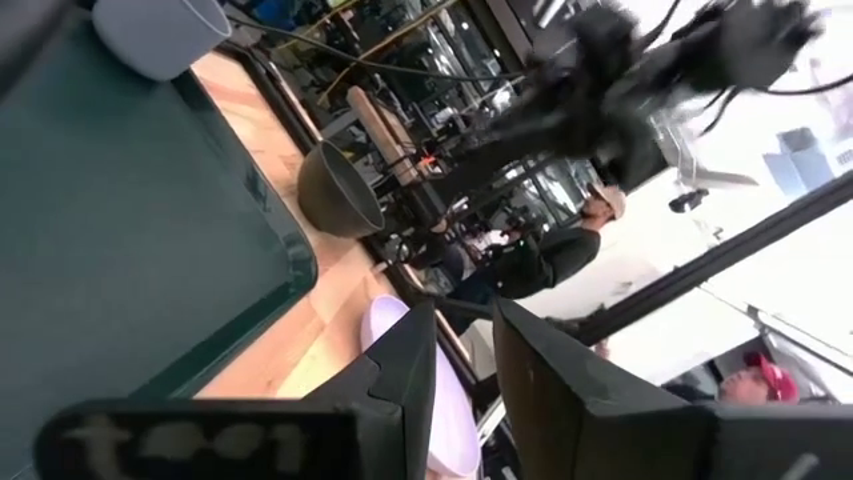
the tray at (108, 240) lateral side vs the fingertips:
left
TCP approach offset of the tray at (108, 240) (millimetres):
169
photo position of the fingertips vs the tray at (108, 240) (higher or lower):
lower
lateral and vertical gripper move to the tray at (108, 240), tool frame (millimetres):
223 left, 39 down
